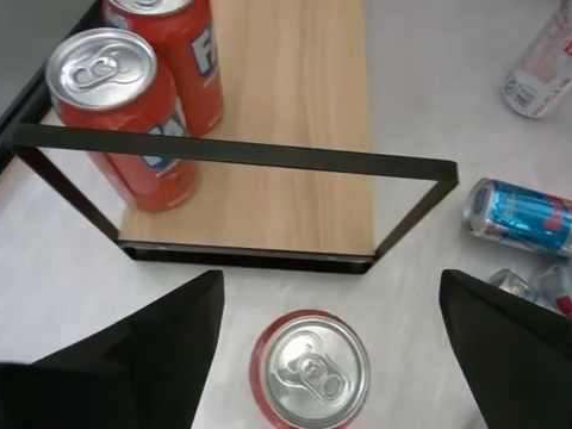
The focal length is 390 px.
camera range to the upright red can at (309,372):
0.19m
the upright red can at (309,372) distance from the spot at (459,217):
0.25m
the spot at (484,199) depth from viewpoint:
0.33m
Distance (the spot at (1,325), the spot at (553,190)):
0.51m
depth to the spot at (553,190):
0.38m
